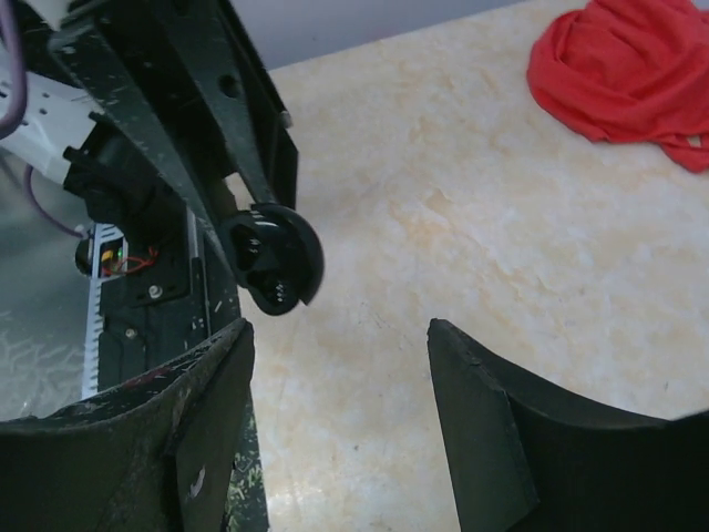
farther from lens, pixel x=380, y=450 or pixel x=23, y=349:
pixel x=23, y=349
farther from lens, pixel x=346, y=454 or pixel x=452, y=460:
pixel x=346, y=454
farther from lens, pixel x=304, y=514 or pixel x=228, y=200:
pixel x=304, y=514
